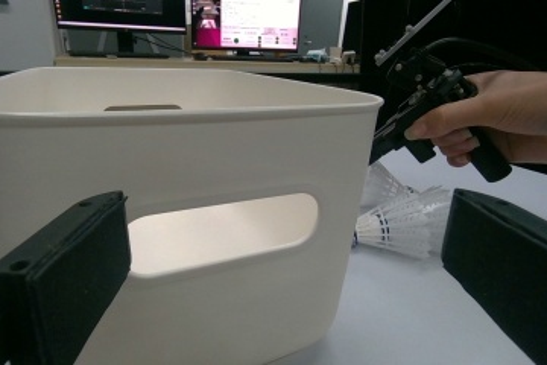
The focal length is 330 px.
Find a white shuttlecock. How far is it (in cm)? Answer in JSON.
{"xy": [401, 225], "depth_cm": 29.3}
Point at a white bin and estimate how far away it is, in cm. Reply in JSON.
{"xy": [236, 168], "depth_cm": 12.3}
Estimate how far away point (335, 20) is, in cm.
291.3
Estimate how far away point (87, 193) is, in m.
0.107
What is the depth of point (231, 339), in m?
0.158
